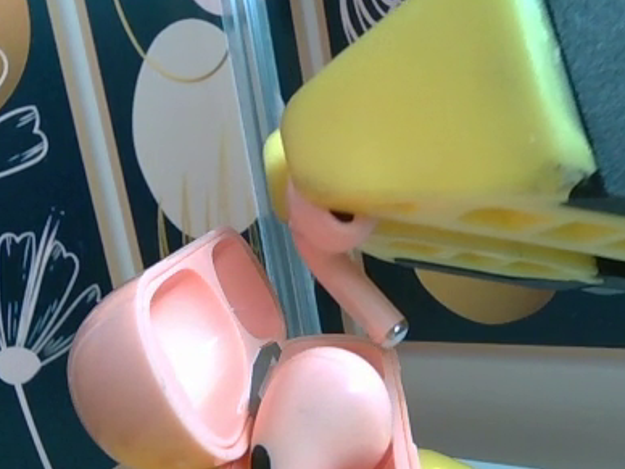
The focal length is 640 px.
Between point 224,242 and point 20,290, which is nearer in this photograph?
point 224,242

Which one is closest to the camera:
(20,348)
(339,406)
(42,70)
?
(339,406)

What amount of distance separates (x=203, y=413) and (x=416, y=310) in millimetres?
729

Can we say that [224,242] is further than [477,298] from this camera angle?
No

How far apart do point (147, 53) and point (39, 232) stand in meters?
0.228

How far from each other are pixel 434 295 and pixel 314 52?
1.057ft

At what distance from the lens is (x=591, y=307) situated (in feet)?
2.225

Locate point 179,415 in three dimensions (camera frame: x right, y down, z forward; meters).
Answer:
(-0.013, 0.018, 0.061)

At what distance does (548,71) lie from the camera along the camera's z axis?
73 mm

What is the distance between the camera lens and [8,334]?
50.6cm

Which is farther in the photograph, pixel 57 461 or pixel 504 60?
pixel 57 461

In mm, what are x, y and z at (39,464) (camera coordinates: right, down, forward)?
(-228, 192, 523)

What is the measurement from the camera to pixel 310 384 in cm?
6.9

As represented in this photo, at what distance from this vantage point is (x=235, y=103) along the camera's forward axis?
78.5cm

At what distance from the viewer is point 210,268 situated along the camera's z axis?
85mm

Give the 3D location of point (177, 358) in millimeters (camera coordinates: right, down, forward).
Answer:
(-15, 14, 71)

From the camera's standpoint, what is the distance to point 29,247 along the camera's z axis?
0.528 m

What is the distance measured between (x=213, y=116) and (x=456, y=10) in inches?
27.21

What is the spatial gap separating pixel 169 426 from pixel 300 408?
14 millimetres

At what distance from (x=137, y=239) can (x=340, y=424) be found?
593 mm

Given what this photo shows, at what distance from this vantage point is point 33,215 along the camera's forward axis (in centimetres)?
53.1

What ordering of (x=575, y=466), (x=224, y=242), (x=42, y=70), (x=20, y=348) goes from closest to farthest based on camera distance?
(x=224, y=242) → (x=20, y=348) → (x=42, y=70) → (x=575, y=466)

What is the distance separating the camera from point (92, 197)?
1.928ft
